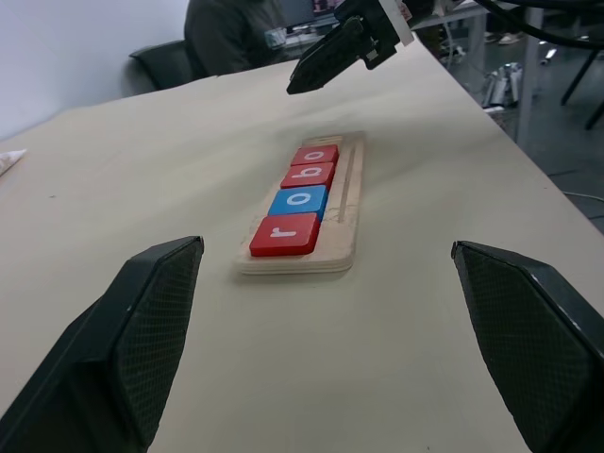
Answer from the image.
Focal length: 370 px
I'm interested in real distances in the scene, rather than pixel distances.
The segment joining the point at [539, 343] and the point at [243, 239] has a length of 0.16 m.
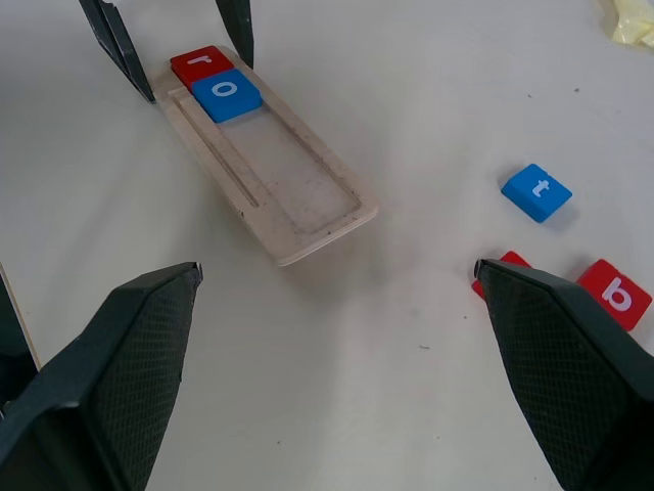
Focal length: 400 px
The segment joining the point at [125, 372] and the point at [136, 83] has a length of 0.24 m.
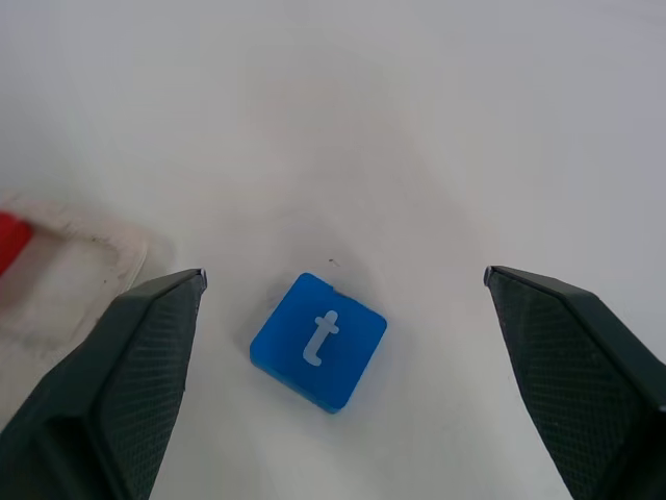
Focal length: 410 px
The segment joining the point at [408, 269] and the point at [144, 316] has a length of 0.10 m.
